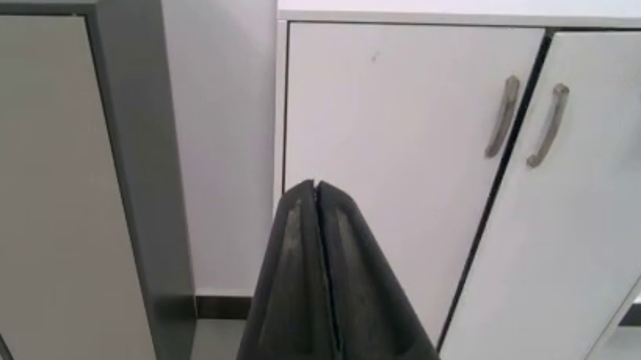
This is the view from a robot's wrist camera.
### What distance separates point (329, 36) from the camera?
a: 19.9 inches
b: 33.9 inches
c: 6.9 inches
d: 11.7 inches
a

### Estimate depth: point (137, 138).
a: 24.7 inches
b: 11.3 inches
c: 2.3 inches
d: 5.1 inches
a

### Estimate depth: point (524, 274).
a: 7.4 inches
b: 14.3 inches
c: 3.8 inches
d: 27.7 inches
d

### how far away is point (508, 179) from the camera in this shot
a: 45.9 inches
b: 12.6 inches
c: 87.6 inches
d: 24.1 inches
d

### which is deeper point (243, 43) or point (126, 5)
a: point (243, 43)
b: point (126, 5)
a

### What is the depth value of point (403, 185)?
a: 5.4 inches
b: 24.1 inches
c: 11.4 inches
b

